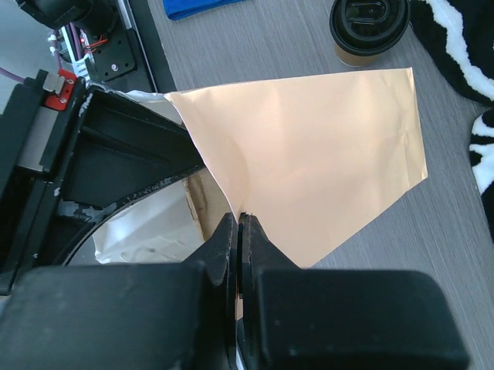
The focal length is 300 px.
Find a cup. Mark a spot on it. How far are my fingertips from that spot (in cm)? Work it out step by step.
Where the fingertips would meet: at (242, 221), depth ≈ 14.9 cm
Cup: at (367, 27), depth ≈ 34.2 cm
Forward = object depth - fingertip depth = 34.2 - 14.9 = 19.3 cm
Right of the fingertips ≈ 14.0 cm
Down from the fingertips ≈ -19.8 cm
Total distance = sqrt(forward^2 + right^2 + down^2) = sqrt(19.3^2 + 14.0^2 + (-19.8)^2) = 31.0 cm
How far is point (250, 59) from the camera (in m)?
0.470
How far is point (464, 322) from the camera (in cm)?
43.2
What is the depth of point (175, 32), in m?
0.491
